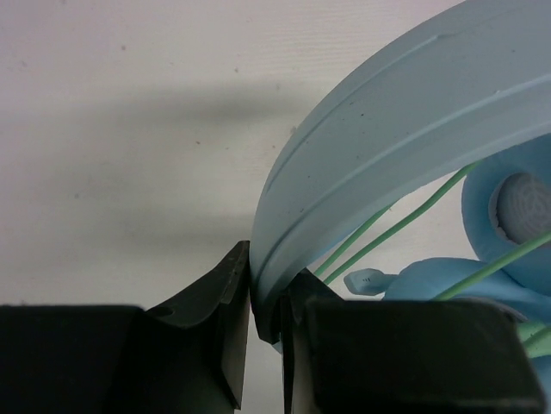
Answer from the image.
**How far from pixel (40, 228) is the light blue headband seen at (387, 147) in cm? Leave out the unit.**
35.7

**Distance from camera: which is greater, the light blue headband seen at (387, 147) or pixel (458, 237)?**
pixel (458, 237)

**how far away is pixel (192, 131) from pixel (384, 90)
Answer in cm. Leave out the unit.**
27.5

**Pixel (182, 65) is how far from the camera in cm? Leave out the unit.**
32.2

**Identify whichever of pixel (384, 90) and pixel (40, 228) lies farther from the camera.**
pixel (40, 228)

